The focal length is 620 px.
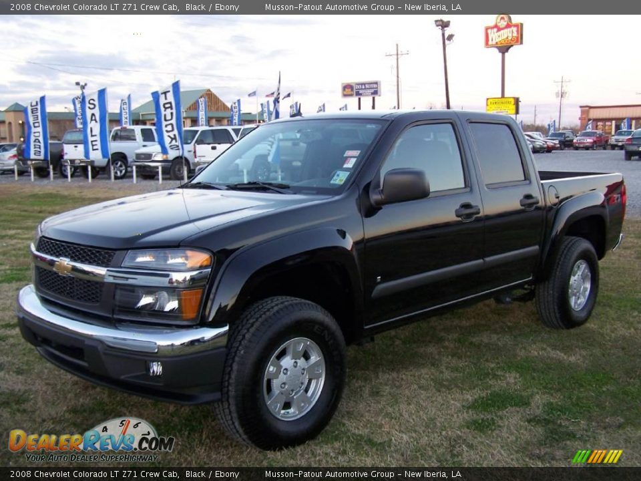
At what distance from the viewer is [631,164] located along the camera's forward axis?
27625 millimetres

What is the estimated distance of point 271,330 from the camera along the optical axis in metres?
3.02

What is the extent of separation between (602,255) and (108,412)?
450 centimetres

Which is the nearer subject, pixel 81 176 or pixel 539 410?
pixel 539 410

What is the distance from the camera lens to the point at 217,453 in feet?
10.5

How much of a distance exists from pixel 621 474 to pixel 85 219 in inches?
121

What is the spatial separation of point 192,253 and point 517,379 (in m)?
2.45

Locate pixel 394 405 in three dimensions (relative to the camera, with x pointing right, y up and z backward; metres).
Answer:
(0.45, -1.00, -3.77)

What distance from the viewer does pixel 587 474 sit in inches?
120

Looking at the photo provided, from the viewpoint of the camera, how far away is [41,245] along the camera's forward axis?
3.45 meters

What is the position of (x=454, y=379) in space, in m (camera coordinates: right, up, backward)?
(0.90, -0.93, -4.19)

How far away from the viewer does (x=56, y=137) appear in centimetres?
7494

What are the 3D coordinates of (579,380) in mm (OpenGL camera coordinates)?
(1721, -930, -4141)

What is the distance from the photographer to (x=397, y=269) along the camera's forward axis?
3.79 meters

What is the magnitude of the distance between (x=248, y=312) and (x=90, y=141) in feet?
68.5

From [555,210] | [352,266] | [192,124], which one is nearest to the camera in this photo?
[352,266]

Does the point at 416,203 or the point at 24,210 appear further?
the point at 24,210

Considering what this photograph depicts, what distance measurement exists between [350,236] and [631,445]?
6.09 ft

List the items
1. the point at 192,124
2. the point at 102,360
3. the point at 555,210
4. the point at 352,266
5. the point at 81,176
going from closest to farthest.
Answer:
the point at 102,360 → the point at 352,266 → the point at 555,210 → the point at 81,176 → the point at 192,124

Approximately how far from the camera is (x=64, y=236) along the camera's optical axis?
3.26m

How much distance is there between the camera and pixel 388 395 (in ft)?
12.9

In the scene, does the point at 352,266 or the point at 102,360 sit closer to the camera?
the point at 102,360

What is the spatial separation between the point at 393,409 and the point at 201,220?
1612 millimetres
